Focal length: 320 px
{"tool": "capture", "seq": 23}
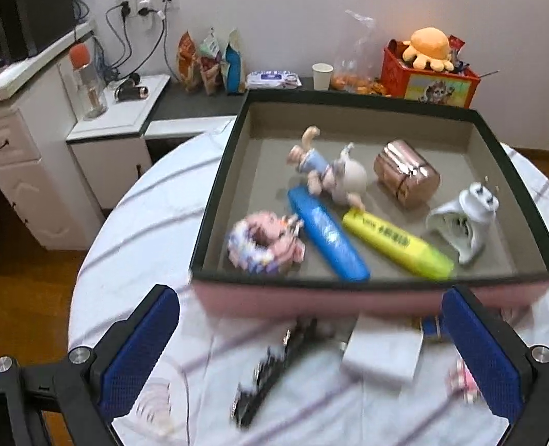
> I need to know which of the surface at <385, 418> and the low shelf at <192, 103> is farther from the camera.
The low shelf at <192, 103>.
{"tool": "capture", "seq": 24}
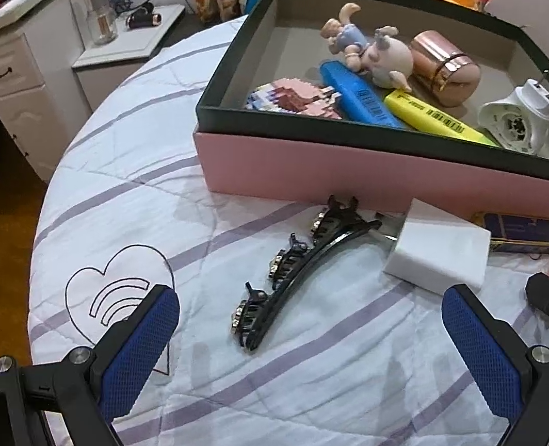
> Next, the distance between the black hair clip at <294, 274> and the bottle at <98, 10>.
About 1064 mm.
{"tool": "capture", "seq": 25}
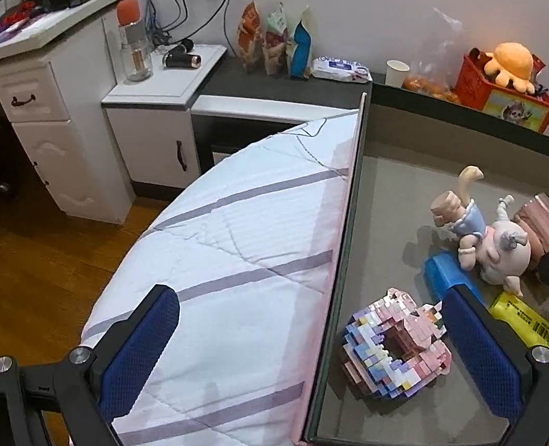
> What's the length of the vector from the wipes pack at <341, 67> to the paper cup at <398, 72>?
Just about 188 mm.
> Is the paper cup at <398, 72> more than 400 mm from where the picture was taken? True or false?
true
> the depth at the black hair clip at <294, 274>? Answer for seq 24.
Close to 145 mm.
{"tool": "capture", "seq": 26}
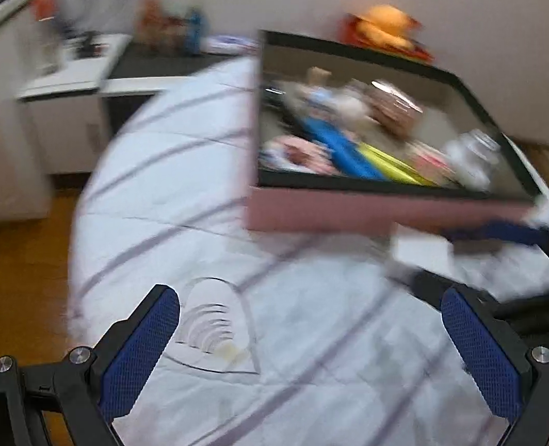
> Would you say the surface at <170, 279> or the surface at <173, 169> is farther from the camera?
Farther: the surface at <173, 169>
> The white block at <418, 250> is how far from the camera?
Close to 222 mm.
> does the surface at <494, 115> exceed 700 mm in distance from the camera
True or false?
true
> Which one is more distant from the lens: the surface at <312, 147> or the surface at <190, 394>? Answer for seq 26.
The surface at <312, 147> is the more distant one.
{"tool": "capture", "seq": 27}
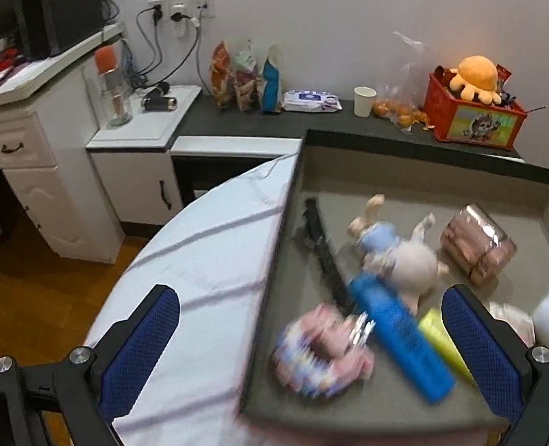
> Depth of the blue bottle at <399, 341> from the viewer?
Estimated at 182 mm.
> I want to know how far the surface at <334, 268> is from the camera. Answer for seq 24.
Estimated at 155 mm.
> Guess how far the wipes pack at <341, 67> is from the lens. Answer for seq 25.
It's about 932 mm away.
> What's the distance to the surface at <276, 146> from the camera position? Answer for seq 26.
The camera is 251 mm from the surface at <276, 146>.
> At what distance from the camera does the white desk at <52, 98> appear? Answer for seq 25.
That's 639 mm.
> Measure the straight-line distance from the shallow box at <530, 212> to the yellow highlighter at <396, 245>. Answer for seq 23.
It's about 136 mm.
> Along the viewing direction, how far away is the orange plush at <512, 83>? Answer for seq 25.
701 mm, roughly.
